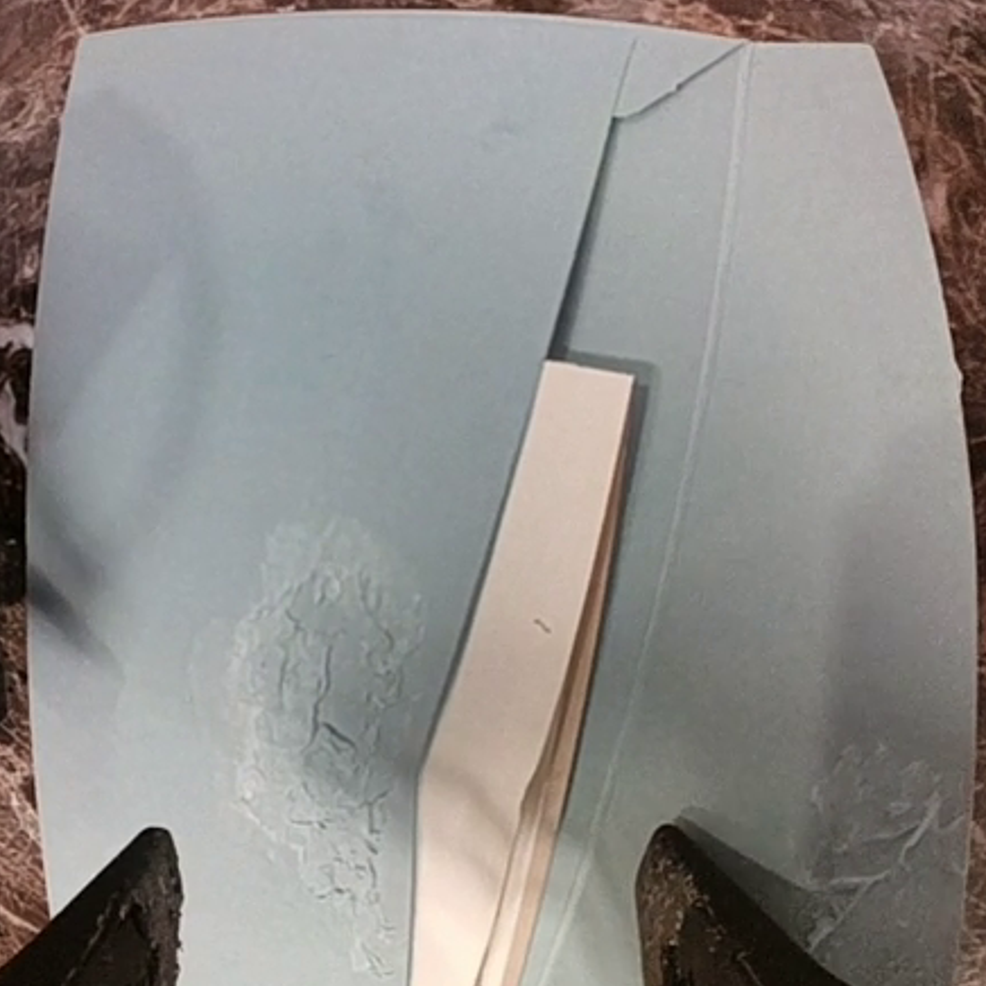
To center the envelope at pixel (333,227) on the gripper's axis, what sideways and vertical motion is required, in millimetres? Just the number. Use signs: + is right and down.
(-11, -73)
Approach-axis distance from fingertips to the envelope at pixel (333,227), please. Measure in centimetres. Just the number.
4.9
